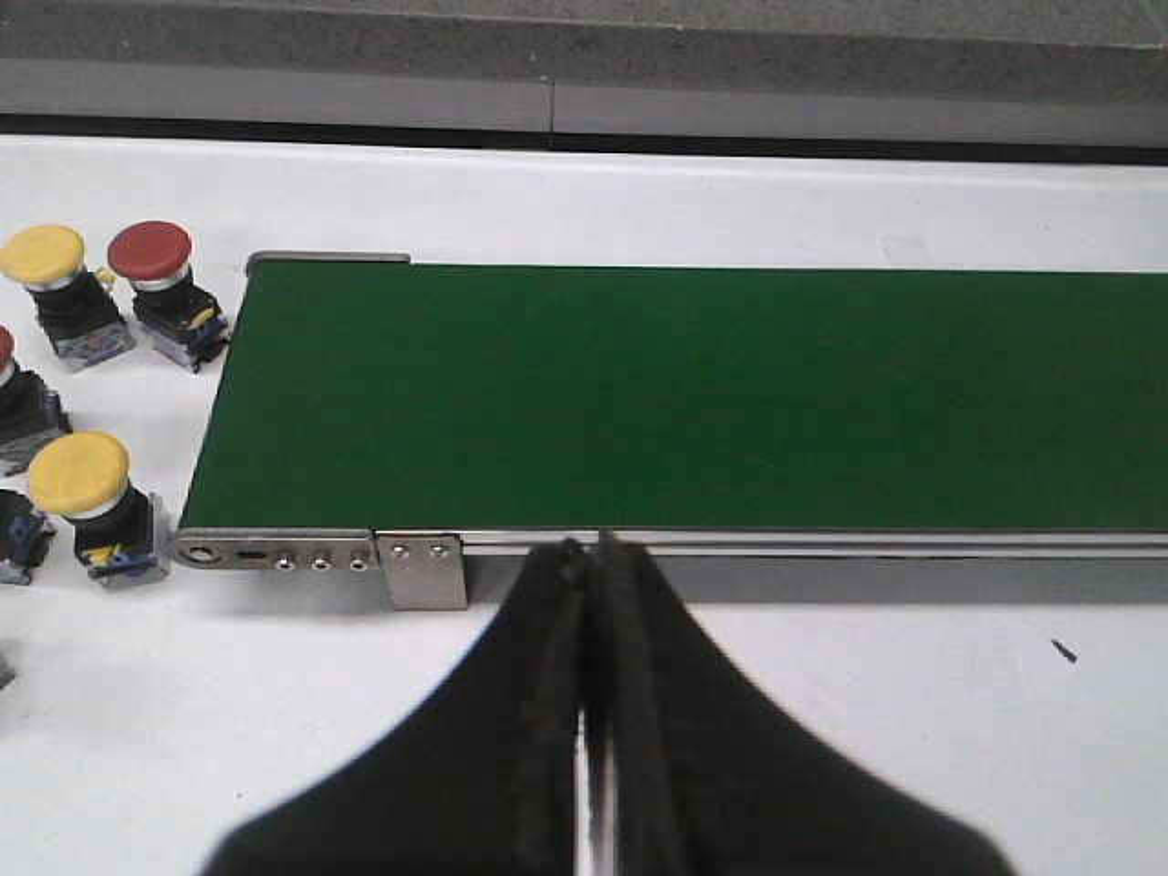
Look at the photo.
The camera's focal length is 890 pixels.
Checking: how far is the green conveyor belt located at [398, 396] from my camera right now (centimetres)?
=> Approximately 39.4 centimetres.
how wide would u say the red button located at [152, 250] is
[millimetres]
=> roughly 37 millimetres
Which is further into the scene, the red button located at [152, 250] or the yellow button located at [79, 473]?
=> The red button is deeper.
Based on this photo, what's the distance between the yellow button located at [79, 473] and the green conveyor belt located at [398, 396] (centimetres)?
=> They're about 12.7 centimetres apart.
